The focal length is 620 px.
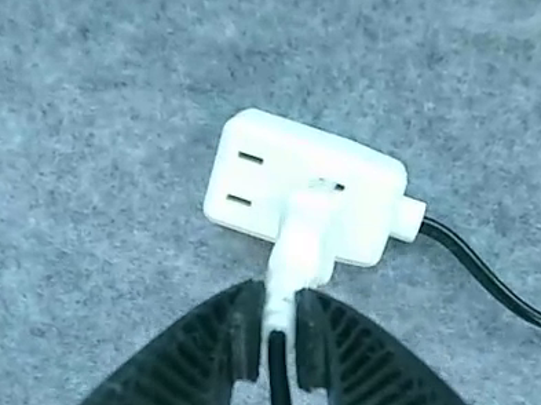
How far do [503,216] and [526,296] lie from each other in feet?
0.076

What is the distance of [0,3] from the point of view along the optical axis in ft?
0.476

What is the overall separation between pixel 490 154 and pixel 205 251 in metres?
0.075

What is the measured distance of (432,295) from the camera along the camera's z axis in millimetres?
156

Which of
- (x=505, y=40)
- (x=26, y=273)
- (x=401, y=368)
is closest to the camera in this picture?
(x=401, y=368)

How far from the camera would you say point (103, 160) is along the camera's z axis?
15.6 centimetres

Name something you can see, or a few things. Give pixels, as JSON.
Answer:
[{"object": "black cord", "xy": [278, 402]}, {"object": "grey desk", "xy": [33, 24]}, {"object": "white outlet", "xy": [248, 171]}, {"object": "black cable", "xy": [515, 303]}, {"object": "white plug", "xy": [306, 230]}]

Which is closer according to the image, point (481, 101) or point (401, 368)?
point (401, 368)

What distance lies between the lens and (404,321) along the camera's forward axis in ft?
0.526

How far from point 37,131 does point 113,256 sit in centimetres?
3.7

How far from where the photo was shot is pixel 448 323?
0.520ft

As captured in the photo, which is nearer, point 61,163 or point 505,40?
point 505,40

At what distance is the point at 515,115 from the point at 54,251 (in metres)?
0.120

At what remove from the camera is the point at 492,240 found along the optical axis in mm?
147

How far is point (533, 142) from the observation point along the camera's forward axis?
0.136 metres

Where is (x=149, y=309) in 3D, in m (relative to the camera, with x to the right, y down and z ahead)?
(-0.032, 0.029, 0.171)

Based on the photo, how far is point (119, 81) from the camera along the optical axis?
148 mm

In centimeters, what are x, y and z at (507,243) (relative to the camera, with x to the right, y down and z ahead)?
(5.7, 1.0, 14.7)
